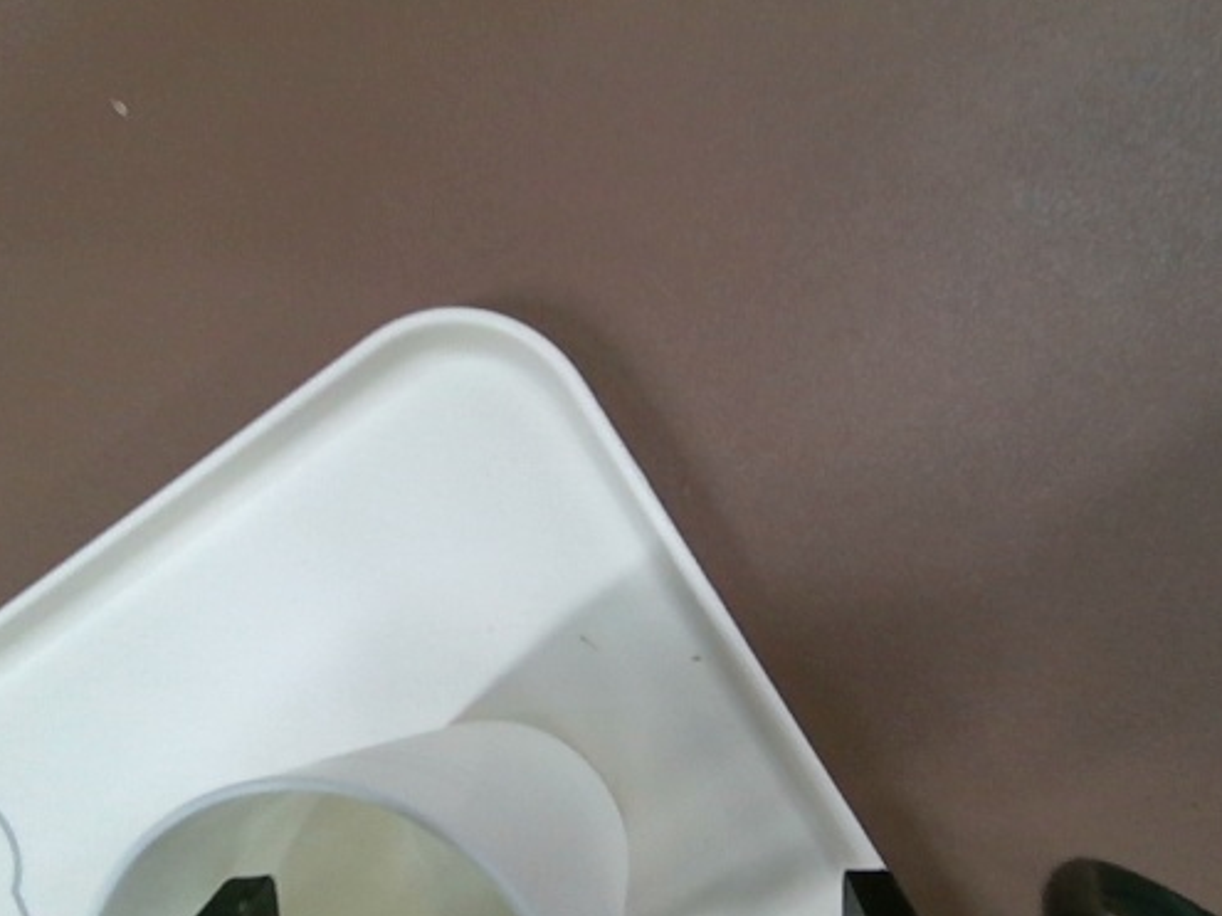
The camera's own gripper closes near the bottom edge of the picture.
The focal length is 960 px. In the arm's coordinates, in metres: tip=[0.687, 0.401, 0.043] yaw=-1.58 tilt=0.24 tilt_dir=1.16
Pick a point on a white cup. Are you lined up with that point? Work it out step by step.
White cup: at (465, 833)
Spot straight below the gripper: (571, 872)
Gap right in the image ≈ -0.009 m
Gap up in the image ≈ 0.016 m
Image right, in the arm's axes = (cos(yaw), sin(yaw)) = (cos(-1.58), sin(-1.58)) = (-0.009, -1.000)
Image up, in the arm's axes = (-sin(yaw), cos(yaw)) = (1.000, -0.009)
Move = gap right · image right + gap up · image up = -0.009 · (-0.009, -1.000) + 0.016 · (1.000, -0.009) = (0.016, 0.009) m
New position = tip + move = (0.687, 0.401) + (0.016, 0.009) = (0.703, 0.410) m
Distance to move = √(0.016² + 0.009²) = 0.018 m
Lined up (within 0.02 m)? 0.018 < 0.02, so yes
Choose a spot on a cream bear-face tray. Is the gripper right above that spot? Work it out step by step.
Cream bear-face tray: at (433, 546)
Spot straight below the gripper: (571, 872)
Gap right in the image ≈ -0.041 m
Gap up in the image ≈ 0.058 m
Image right, in the arm's axes = (cos(yaw), sin(yaw)) = (cos(-1.58), sin(-1.58)) = (-0.009, -1.000)
Image up, in the arm's axes = (-sin(yaw), cos(yaw)) = (1.000, -0.009)
Move = gap right · image right + gap up · image up = -0.041 · (-0.009, -1.000) + 0.058 · (1.000, -0.009) = (0.058, 0.040) m
New position = tip + move = (0.687, 0.401) + (0.058, 0.040) = (0.745, 0.441) m
Distance to move = √(0.058² + 0.040²) = 0.070 m
Lined up (within 0.02 m)? 0.070 ≥ 0.02, so no
